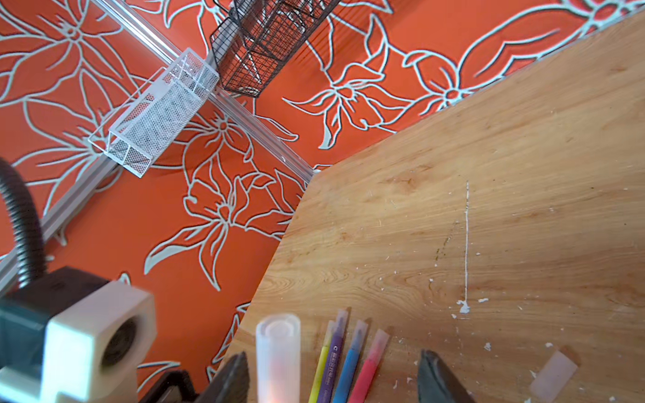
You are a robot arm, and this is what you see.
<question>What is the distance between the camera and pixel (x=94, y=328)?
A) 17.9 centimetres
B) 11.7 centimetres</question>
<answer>B</answer>
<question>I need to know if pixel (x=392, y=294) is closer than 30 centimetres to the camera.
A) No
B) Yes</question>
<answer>A</answer>
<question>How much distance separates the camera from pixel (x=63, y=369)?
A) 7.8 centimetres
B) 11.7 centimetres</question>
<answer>B</answer>
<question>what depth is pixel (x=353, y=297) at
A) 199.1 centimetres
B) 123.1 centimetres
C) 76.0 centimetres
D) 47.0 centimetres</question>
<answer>D</answer>
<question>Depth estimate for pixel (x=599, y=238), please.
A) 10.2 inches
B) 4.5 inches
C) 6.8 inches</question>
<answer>A</answer>
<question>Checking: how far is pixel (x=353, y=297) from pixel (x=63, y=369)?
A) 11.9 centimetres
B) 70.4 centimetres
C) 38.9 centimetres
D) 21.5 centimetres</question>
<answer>C</answer>
